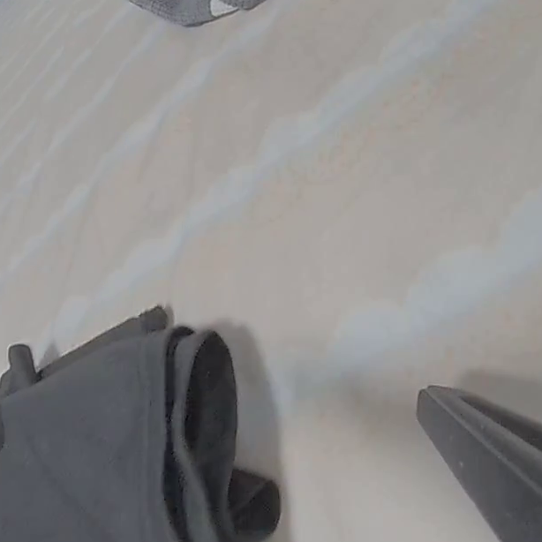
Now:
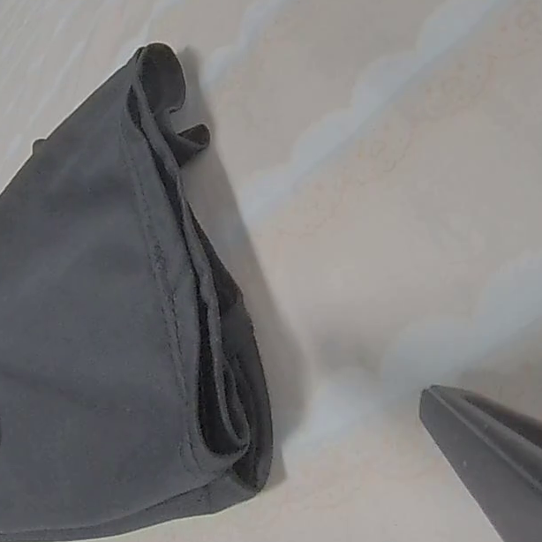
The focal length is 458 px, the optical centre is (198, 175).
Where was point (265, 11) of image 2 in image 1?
[391, 334]
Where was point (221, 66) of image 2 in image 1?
[304, 393]
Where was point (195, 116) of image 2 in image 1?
[256, 460]
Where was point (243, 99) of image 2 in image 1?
[339, 480]
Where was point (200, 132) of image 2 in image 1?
[265, 502]
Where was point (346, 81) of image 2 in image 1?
out of view
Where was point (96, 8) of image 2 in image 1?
[107, 143]
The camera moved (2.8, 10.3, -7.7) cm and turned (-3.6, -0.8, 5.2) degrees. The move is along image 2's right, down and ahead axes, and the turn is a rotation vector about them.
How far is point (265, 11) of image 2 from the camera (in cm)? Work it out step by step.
Match in image 1: (391, 334)
Lens distortion: too large to triangulate
Depth by eye ≈ 19.4 cm
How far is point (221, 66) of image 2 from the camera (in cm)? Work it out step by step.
Match in image 1: (304, 393)
Lens distortion: too large to triangulate
Depth by eye ≈ 20.7 cm
